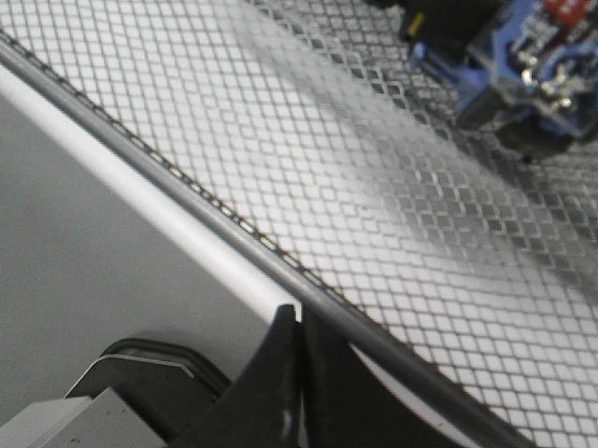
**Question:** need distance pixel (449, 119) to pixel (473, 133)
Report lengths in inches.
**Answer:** 0.7

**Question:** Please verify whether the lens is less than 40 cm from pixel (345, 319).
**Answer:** Yes.

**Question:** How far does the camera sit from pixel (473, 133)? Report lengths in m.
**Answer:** 0.272

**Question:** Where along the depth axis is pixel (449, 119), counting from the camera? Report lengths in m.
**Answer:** 0.264

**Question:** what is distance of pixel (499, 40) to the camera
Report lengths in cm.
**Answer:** 14.2

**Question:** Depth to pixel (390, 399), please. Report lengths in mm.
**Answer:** 71

